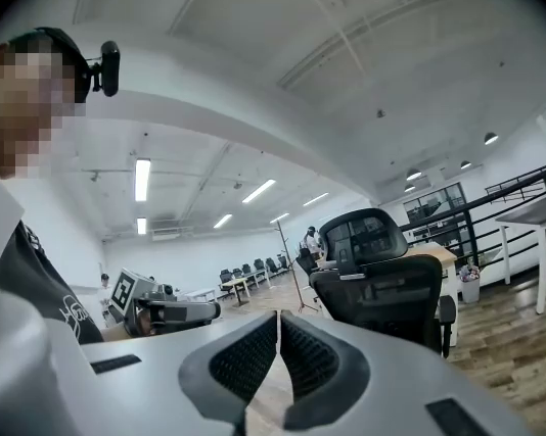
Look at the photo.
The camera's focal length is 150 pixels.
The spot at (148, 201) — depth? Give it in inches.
It's 138.9 inches away.
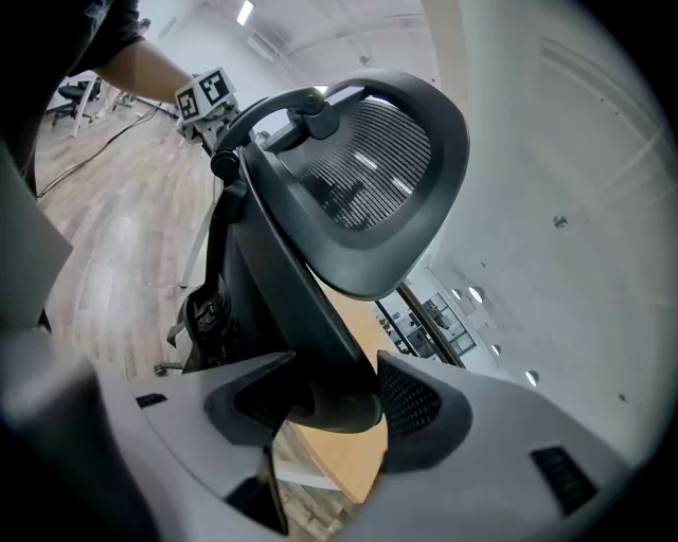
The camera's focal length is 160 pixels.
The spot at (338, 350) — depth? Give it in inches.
It's 3.5 inches away.
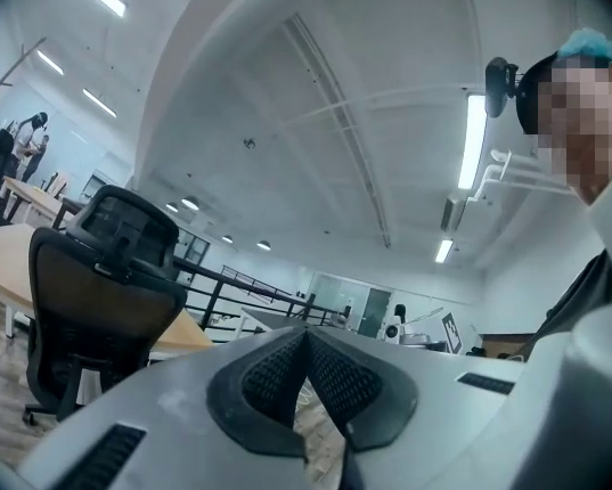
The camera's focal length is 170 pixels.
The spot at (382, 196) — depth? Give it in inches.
It's 128.2 inches away.
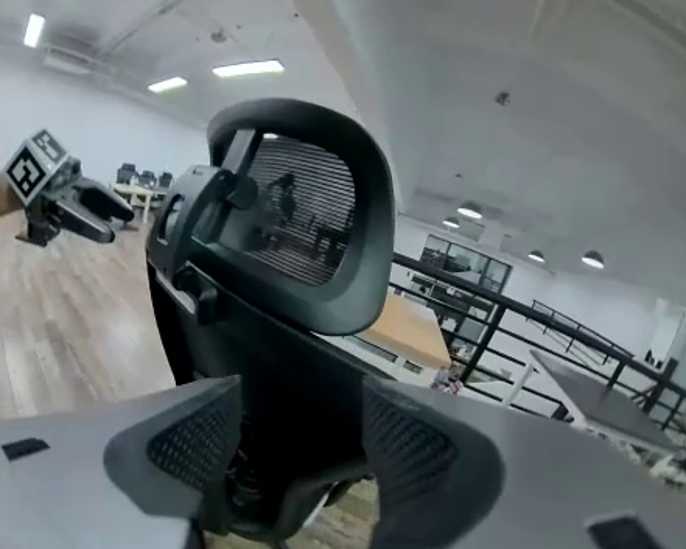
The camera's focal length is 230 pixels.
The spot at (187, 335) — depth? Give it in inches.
It's 14.1 inches away.
